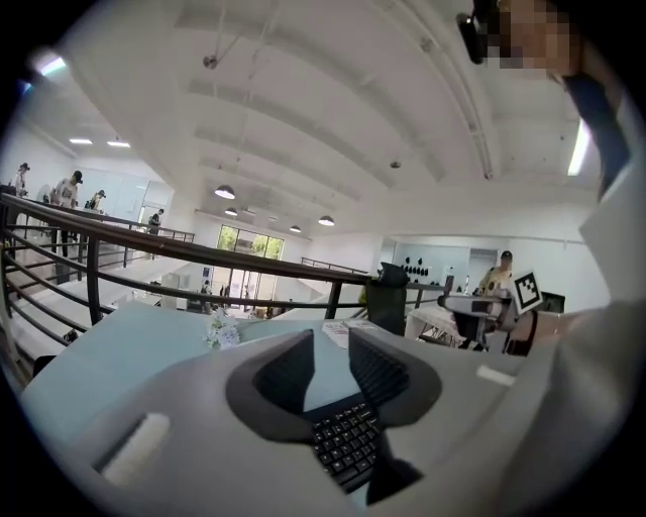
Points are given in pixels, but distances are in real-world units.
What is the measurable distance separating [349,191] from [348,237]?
5.914 feet

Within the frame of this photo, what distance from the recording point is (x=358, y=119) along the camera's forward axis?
226.5cm

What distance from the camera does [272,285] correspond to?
234.22 inches

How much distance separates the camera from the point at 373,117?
2.12 meters

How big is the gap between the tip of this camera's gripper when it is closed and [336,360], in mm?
443

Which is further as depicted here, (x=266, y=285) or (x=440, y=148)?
(x=266, y=285)

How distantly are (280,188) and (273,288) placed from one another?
12.557ft

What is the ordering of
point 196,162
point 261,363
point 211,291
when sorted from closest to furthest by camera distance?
point 261,363
point 196,162
point 211,291

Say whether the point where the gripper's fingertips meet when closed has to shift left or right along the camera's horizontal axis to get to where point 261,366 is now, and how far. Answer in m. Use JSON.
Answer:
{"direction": "left", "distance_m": 0.039}

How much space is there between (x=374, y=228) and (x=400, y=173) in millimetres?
1940

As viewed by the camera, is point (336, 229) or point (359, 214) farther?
point (336, 229)

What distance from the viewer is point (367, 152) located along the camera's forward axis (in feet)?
10.24

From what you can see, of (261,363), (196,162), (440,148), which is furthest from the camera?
(196,162)

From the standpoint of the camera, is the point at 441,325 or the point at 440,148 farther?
the point at 440,148

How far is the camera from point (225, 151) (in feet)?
10.35

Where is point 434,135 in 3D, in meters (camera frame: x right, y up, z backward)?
(1.958, 2.155, -1.970)

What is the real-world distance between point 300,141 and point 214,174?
10.317 ft

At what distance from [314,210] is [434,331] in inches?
231.23

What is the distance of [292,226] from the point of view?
6.46m

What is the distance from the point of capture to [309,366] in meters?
0.10

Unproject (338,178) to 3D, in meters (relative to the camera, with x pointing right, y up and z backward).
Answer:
(0.388, 2.321, -4.296)

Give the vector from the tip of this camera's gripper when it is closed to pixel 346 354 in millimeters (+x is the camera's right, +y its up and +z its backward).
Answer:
(67, -305, -377)

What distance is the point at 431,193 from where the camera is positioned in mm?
3434

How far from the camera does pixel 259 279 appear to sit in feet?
19.34

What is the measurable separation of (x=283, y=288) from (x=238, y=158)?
15.762ft

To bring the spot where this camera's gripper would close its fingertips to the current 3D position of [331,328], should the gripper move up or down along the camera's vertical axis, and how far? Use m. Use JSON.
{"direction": "down", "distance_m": 0.269}

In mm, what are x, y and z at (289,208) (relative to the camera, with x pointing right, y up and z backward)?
(-1566, 2006, -6287)
